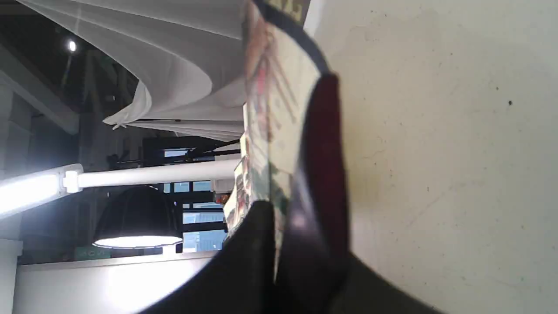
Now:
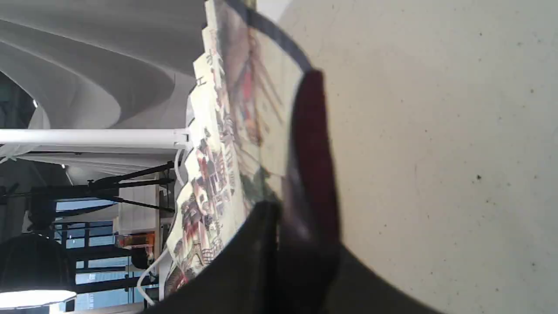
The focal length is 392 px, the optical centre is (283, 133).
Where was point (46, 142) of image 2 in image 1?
[136, 182]
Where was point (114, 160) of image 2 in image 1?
[209, 126]
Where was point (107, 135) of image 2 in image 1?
[191, 170]
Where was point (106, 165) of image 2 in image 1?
[201, 130]
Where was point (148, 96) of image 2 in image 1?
[235, 68]
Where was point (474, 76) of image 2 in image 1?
out of view
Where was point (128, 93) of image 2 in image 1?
[217, 66]
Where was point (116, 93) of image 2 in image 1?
[206, 67]
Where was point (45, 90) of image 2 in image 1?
[144, 67]
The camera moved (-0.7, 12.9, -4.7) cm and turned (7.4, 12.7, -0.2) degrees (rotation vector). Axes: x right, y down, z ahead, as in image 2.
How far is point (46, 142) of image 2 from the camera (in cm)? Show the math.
Match in image 1: (136, 182)
Lens distortion: small
Without the rotation = (136, 182) rotated by (-7.4, -12.7, 0.2) degrees = (20, 243)
Shift in y = 243 − 142 = 101 px
Pixels from centre = 243 − 133 = 110 px
Depth = (focal length × move down − pixels from centre × move ahead) ÷ shift = (392 × 12.9 − 110 × (-4.7)) ÷ 101 = (5056.8 − (-517)) ÷ 101 = 5573.8 ÷ 101 = 55.2 cm
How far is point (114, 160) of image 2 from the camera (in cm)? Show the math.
Match in image 1: (209, 126)
Lens distortion: small
Without the rotation = (209, 126) rotated by (-7.4, -12.7, 0.2) degrees = (112, 178)
Shift in y = 178 − 160 = 18 px
Pixels from centre = 178 − 133 = 45 px
Depth = (focal length × move down − pixels from centre × move ahead) ÷ shift = (392 × 12.9 − 45 × (-4.7)) ÷ 18 = (5056.8 − (-211.5)) ÷ 18 = 5268.3 ÷ 18 = 292.7 cm
